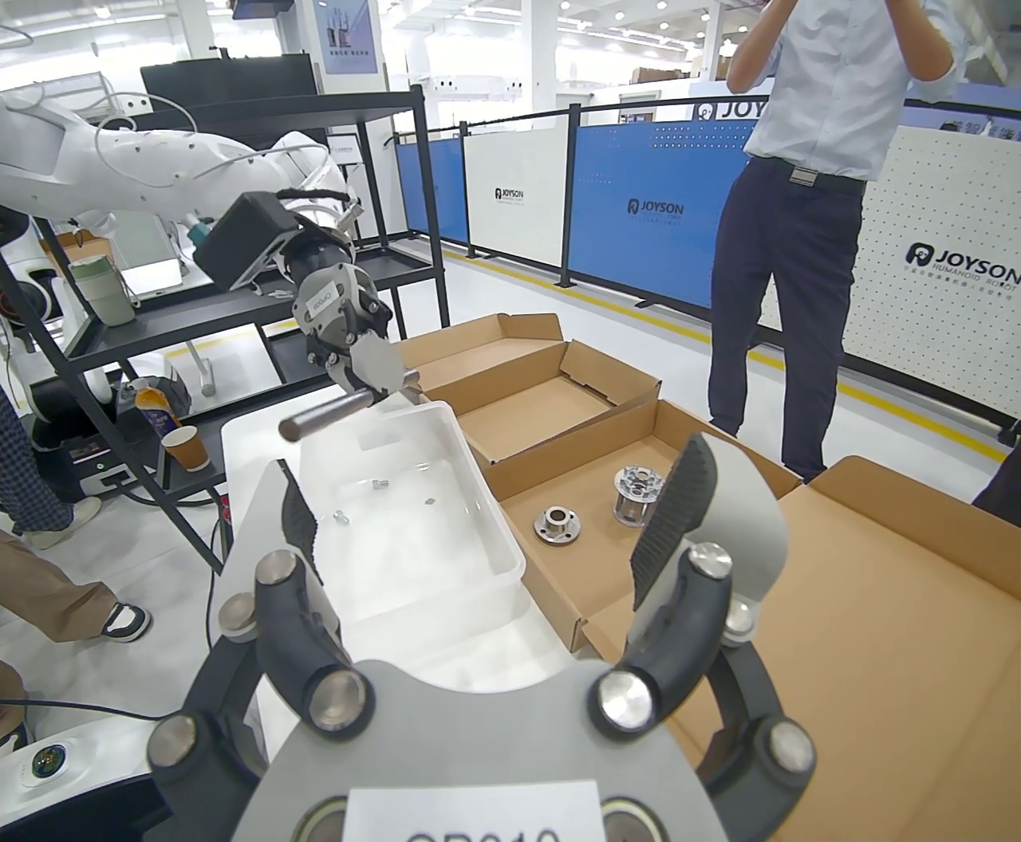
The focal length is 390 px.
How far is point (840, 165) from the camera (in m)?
0.74
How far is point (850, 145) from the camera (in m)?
0.71
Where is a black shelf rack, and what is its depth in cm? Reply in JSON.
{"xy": [200, 311], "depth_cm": 79.5}
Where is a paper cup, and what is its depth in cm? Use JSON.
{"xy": [182, 442], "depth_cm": 87.2}
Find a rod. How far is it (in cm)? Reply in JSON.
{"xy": [367, 399], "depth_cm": 31.8}
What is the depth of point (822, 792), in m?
0.22
